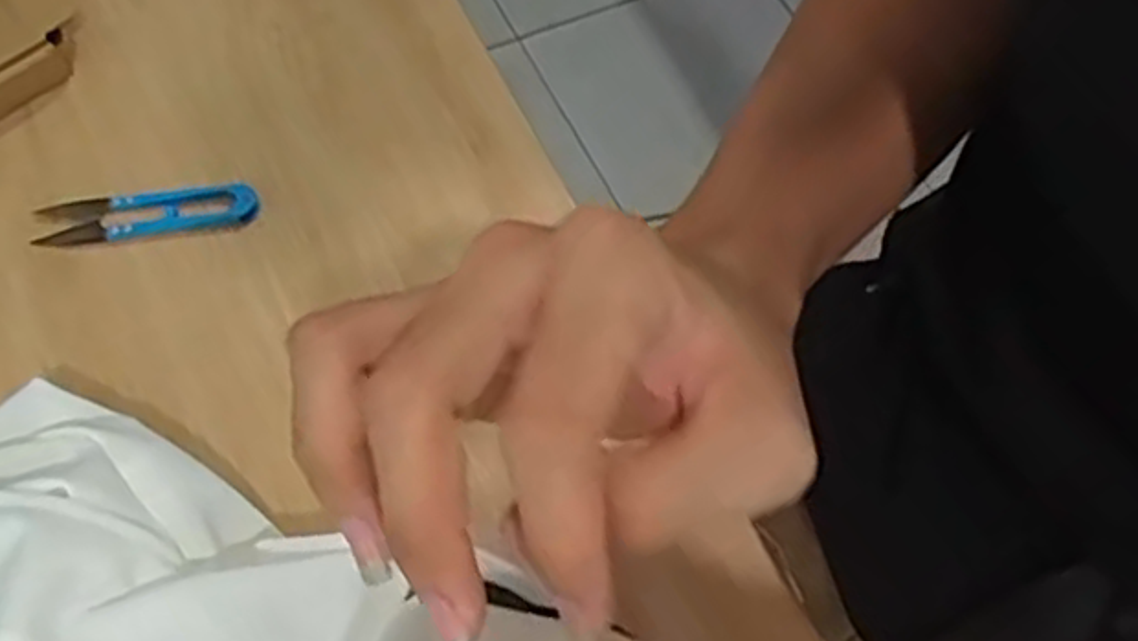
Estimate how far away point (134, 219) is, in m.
0.59
